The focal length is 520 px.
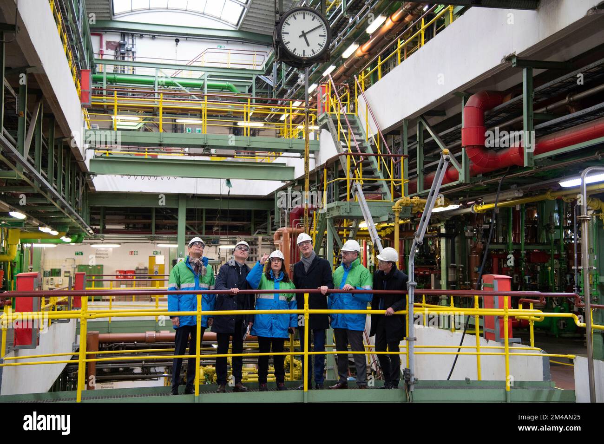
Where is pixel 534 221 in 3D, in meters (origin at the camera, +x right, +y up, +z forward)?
(7.16, 0.02, 15.91)

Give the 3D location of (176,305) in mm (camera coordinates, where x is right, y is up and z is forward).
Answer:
(-1529, -1020, 6289)

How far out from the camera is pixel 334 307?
6.70 m

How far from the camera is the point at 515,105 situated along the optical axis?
9.46m

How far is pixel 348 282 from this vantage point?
6.68 metres

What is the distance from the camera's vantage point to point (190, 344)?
267 inches

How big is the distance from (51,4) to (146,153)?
8.91 metres

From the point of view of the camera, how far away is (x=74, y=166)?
605 inches

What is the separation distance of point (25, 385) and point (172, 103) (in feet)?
40.6

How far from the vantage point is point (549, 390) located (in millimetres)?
6715

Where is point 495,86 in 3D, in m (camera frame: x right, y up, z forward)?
(3.73, 2.61, 9.94)

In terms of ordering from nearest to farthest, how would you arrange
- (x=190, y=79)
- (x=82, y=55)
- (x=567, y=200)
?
(x=567, y=200) → (x=82, y=55) → (x=190, y=79)

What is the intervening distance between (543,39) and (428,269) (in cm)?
1088

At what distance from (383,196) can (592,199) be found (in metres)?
4.42

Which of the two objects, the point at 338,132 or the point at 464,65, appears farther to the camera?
the point at 338,132

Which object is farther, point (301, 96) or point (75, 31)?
point (301, 96)

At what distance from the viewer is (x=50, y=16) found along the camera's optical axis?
28.0 ft

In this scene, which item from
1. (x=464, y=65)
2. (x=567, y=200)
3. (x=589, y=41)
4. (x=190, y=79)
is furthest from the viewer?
(x=190, y=79)

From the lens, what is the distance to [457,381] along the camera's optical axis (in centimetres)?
706

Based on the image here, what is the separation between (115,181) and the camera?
21.1 m

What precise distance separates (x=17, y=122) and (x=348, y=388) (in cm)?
918

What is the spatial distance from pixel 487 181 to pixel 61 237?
1632 cm

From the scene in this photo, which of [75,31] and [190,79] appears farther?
[190,79]
